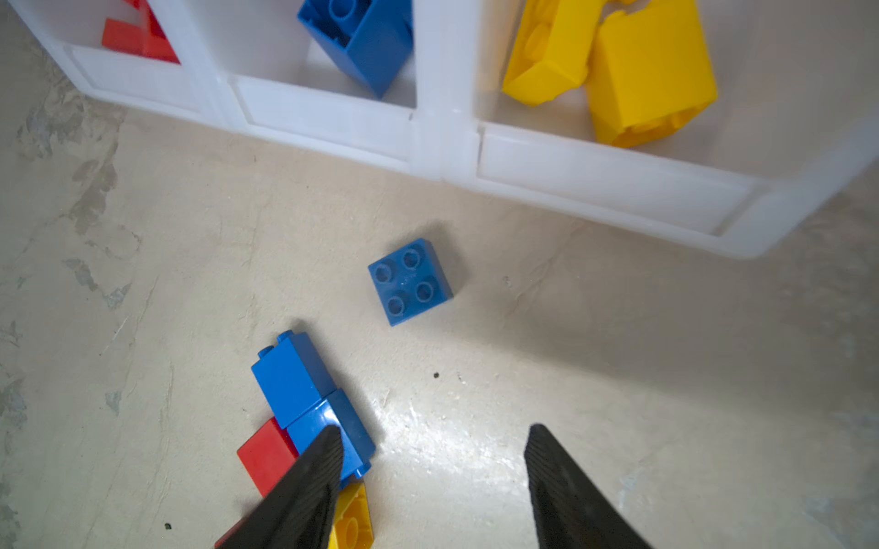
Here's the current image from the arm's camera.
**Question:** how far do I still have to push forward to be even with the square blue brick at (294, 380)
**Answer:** 7.1 centimeters

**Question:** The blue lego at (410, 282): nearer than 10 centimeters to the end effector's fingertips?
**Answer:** yes

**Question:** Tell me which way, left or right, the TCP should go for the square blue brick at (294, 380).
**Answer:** left

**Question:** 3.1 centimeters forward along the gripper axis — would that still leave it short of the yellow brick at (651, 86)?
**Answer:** yes

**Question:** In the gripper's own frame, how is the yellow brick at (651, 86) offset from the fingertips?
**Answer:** right 8.4 centimeters, up 9.3 centimeters, forward 7.1 centimeters

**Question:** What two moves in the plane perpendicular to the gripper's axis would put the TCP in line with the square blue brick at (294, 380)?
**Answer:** left 7.8 centimeters, down 4.5 centimeters

